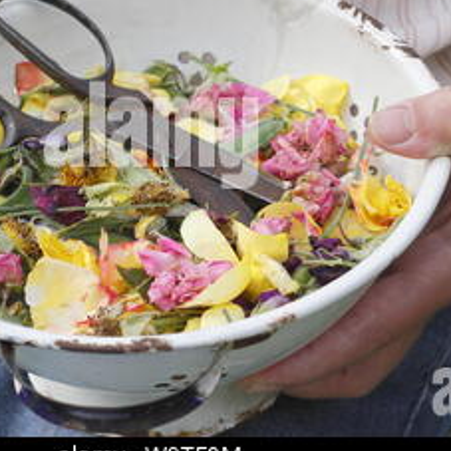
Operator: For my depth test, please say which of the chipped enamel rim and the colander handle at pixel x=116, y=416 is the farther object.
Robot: colander handle
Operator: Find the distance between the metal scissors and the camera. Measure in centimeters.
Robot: 71.1
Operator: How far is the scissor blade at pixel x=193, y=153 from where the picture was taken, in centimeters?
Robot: 68.7
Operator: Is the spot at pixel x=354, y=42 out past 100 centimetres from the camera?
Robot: nope
